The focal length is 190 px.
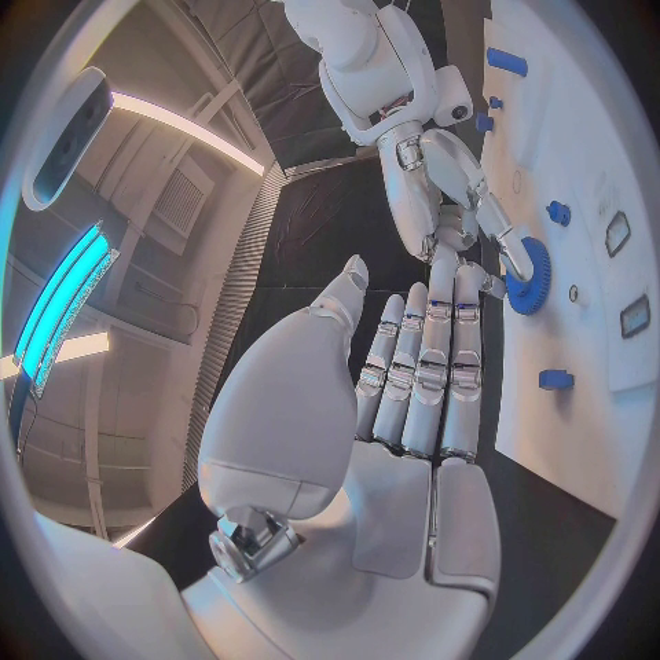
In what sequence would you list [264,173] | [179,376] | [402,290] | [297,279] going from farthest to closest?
[264,173] → [179,376] → [297,279] → [402,290]

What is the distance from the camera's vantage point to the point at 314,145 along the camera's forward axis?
1041 mm

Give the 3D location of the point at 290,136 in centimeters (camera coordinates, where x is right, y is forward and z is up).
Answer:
(-29.9, 100.8, 107.9)

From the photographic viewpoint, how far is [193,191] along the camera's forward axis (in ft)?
4.69

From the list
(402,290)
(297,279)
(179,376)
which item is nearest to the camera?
(402,290)

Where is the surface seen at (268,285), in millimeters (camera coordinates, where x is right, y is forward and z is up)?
(-411, 1120, 236)

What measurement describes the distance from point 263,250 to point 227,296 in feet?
1.41

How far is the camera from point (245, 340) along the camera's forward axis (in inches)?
43.39

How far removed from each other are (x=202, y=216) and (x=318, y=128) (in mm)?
1459

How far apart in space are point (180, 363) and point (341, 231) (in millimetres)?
1560

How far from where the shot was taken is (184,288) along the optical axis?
57.14 inches

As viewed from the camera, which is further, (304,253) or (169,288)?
(169,288)

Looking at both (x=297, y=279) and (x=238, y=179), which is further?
(x=238, y=179)

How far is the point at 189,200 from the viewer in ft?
4.61

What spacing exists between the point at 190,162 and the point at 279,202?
1.25m

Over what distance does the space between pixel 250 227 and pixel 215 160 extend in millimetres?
1169

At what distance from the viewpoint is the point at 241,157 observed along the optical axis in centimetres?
130.7

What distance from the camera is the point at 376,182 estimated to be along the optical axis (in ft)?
2.99

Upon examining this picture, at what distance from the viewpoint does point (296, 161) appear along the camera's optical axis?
116.1cm

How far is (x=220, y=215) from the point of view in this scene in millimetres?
1670

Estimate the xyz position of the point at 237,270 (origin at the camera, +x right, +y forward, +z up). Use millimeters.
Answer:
(-788, 1370, 403)

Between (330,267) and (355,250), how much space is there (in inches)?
5.55

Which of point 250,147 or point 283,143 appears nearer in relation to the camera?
point 283,143
